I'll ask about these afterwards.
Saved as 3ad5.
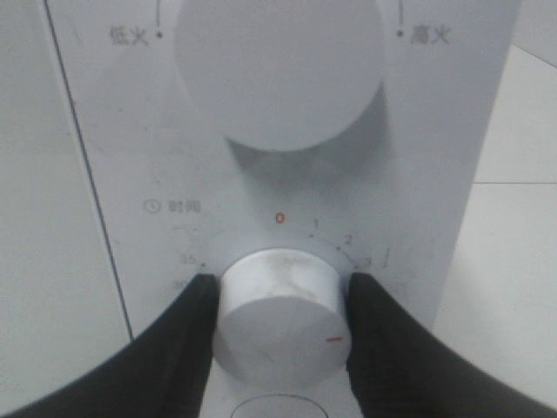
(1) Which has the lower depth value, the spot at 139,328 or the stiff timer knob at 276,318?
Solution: stiff timer knob at 276,318
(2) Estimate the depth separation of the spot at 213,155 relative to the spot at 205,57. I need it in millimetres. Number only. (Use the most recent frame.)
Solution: 28
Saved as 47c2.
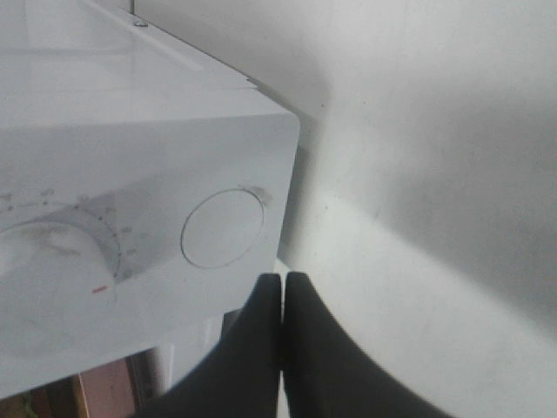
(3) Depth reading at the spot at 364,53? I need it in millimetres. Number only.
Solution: 155
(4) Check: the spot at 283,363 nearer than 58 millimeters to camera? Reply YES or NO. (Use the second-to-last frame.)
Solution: NO
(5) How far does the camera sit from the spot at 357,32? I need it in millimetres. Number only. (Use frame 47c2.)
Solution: 156
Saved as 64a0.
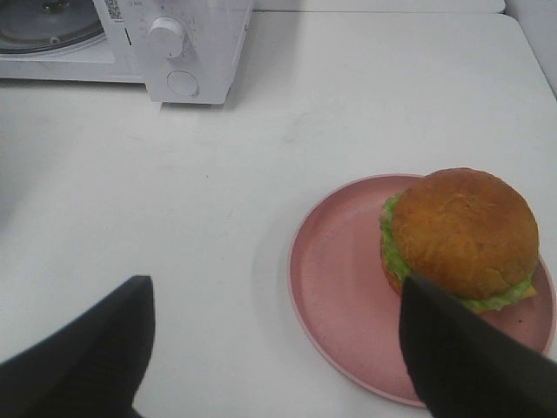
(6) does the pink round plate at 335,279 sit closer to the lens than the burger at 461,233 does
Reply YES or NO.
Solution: NO
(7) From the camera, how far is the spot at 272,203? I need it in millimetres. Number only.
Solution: 443
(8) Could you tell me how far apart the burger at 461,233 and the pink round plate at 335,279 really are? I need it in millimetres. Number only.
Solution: 117
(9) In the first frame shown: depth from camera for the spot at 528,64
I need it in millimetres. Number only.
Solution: 736
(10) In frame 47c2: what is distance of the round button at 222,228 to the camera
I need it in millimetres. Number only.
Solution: 163
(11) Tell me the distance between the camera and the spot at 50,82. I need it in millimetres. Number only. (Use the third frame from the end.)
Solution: 95
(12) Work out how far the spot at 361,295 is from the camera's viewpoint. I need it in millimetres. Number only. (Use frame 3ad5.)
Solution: 104
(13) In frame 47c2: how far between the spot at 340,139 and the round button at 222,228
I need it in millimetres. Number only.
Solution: 57
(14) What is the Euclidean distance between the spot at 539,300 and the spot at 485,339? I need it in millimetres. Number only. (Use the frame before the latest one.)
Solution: 22
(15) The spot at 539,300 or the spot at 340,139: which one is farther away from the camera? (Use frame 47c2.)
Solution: spot at 340,139
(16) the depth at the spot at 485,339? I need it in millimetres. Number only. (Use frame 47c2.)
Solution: 132
